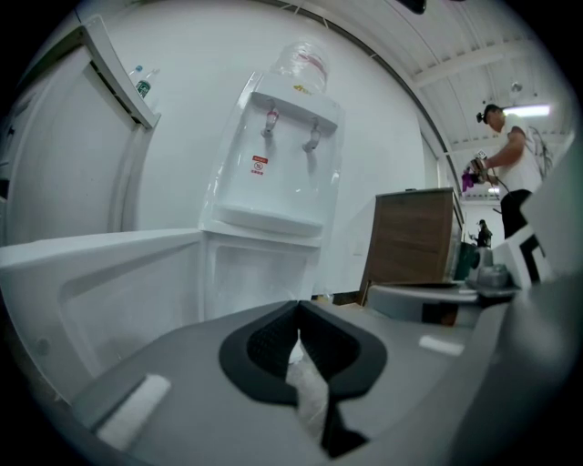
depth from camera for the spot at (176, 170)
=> approximately 39.9 cm
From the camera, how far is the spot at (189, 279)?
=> approximately 22.1 cm
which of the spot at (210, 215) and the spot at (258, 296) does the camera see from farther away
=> the spot at (258, 296)
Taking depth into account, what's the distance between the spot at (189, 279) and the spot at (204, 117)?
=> approximately 61.7 cm
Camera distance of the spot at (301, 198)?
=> approximately 33.1 cm
